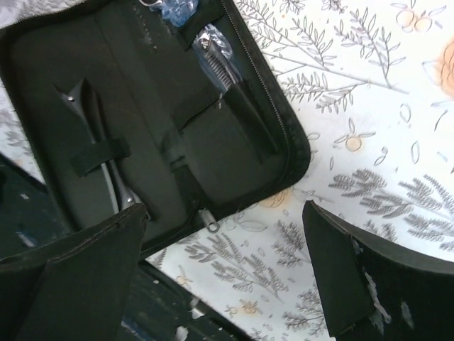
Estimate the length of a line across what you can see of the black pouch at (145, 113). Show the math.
Real span ≈ 18.1 cm
Opposite edges: (37, 160), (266, 62)
Span in pixels = sqrt((266 - 37)^2 + (160 - 62)^2) = 249 px
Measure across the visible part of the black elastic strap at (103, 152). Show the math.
Real span ≈ 4.3 cm
Opposite edges: (73, 167), (126, 142)
Span in pixels = sqrt((126 - 73)^2 + (167 - 142)^2) = 59 px
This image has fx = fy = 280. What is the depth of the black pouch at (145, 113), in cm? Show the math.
Distance from the camera = focal length * real span / span in pixels = 280 * 18.1 / 249 = 20.4 cm
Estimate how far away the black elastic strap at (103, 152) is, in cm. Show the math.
Distance from the camera = focal length * real span / span in pixels = 280 * 4.3 / 59 = 20.4 cm
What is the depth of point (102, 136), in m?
0.218
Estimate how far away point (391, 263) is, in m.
0.071
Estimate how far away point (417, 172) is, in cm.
16.6
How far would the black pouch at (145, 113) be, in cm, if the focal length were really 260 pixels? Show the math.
Distance from the camera = focal length * real span / span in pixels = 260 * 18.1 / 249 = 18.9 cm
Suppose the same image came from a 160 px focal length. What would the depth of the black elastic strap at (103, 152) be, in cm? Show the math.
Distance from the camera = focal length * real span / span in pixels = 160 * 4.3 / 59 = 11.7 cm
